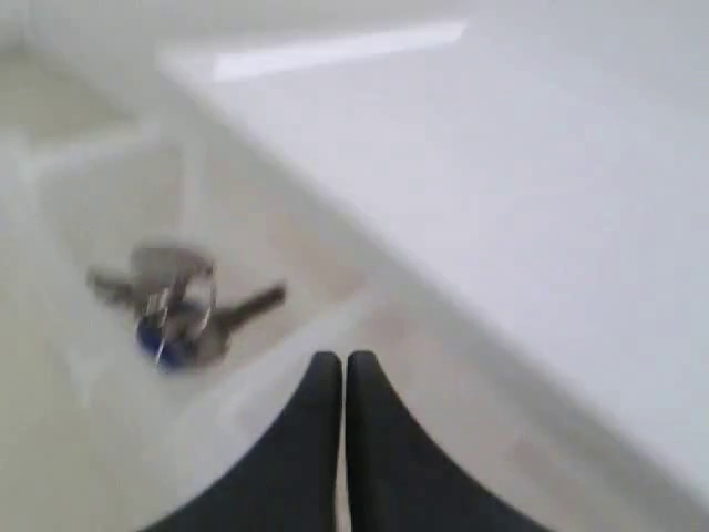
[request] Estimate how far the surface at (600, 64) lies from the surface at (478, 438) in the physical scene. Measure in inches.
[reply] About 10.8 in.
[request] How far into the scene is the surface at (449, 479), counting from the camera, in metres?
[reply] The depth is 0.071 m.
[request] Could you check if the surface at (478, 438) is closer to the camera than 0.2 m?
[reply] no
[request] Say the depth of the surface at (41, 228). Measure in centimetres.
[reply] Around 53.1 cm.
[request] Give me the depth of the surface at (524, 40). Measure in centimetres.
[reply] The surface at (524, 40) sits about 40.3 cm away.
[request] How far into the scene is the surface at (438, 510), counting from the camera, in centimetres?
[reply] Somewhere near 6.3 cm.
